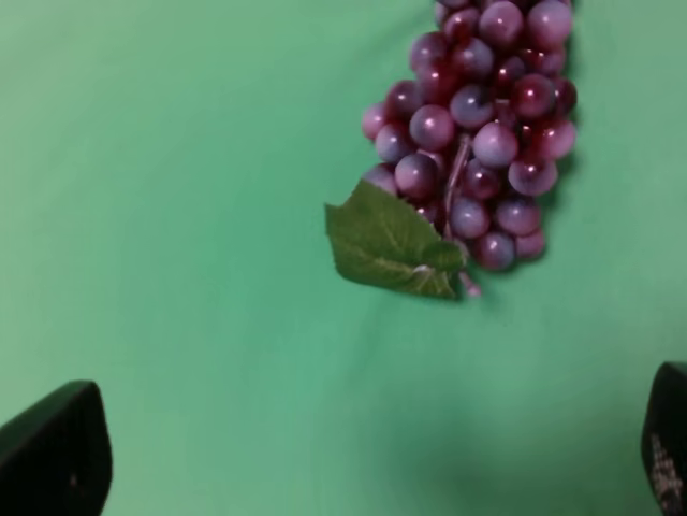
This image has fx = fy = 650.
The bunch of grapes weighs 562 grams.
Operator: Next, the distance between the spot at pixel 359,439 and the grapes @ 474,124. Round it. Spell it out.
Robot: six inches
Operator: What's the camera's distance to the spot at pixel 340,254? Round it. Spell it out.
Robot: twelve inches
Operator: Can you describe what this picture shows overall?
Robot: A bunch of grapes with a single leaf is near the top of the view, on a plain surface. Dark gripper fingers poke in at the two lower corners, and nothing else is on the surface.
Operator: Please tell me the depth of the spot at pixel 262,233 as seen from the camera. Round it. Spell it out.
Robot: thirteen inches
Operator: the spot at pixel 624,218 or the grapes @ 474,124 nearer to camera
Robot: the grapes @ 474,124
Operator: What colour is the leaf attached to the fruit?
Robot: Dark green
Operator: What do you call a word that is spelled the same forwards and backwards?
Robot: A word that reads the same in both directions is called a palindrome.
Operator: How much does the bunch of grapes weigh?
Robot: The bunch of grapes weighs 562 grams.
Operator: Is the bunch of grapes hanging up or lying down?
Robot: Lying down
